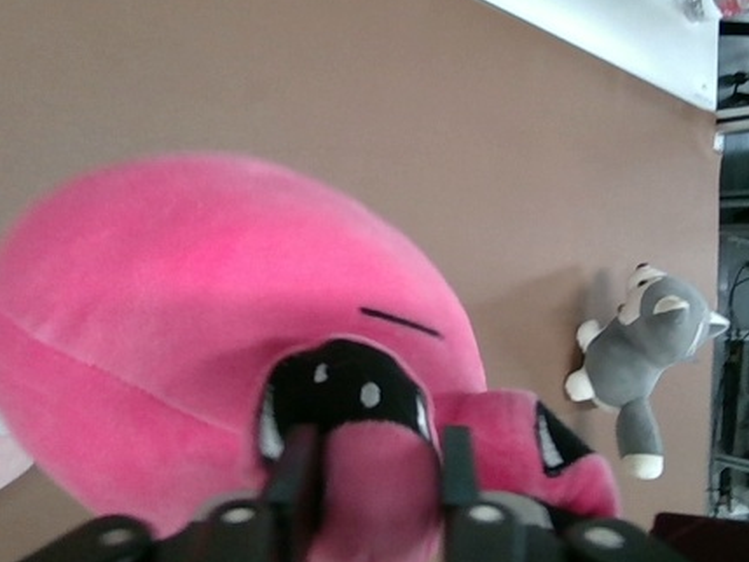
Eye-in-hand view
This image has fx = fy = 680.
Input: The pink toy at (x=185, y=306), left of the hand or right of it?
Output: left
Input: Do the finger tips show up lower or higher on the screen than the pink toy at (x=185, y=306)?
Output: lower
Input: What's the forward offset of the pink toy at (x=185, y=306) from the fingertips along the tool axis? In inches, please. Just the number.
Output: 1.0
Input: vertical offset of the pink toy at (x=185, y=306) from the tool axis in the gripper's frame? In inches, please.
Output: 1.6 up
